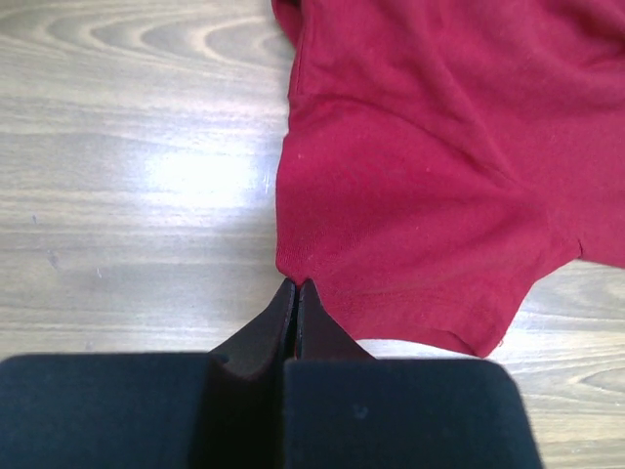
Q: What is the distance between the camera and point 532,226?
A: roughly 24.2cm
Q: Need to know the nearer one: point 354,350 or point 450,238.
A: point 354,350
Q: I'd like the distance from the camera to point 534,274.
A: roughly 24.7cm
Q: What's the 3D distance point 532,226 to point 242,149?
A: roughly 18.8cm
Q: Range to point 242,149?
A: roughly 22.9cm
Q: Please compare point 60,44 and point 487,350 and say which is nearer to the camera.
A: point 60,44
